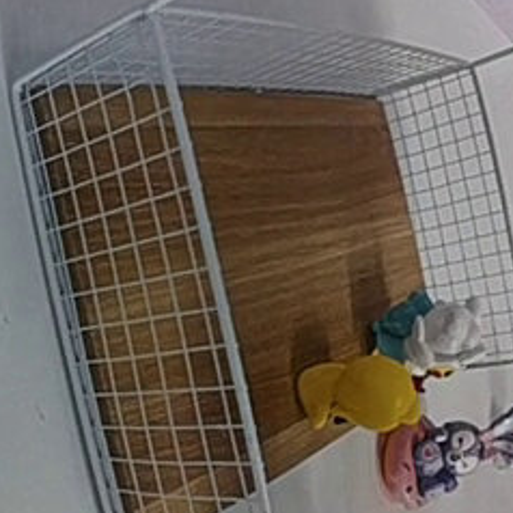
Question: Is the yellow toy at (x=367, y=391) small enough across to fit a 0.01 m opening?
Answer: no

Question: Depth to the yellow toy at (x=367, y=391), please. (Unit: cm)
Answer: 33.6 cm, roughly.

